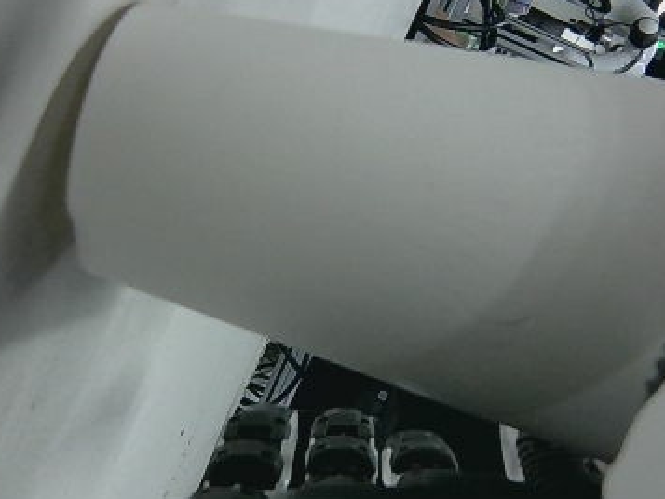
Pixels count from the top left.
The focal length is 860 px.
The camera depth at the spot at pixel <41, 23> is 132 mm.
The camera depth at the spot at pixel <474, 475> is 108 mm.
The camera depth at the spot at pixel <550, 153> is 122 mm.
